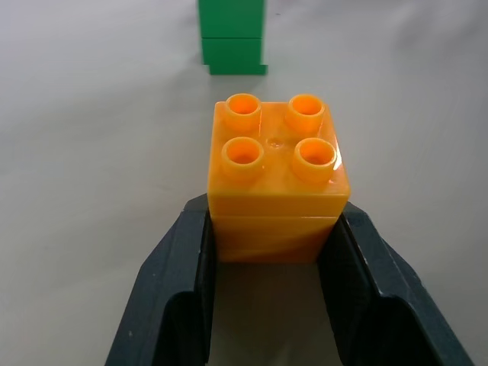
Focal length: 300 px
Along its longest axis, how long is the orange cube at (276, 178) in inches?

1.8 inches.

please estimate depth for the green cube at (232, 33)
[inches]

5.6 inches.

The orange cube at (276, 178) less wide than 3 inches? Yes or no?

Yes.

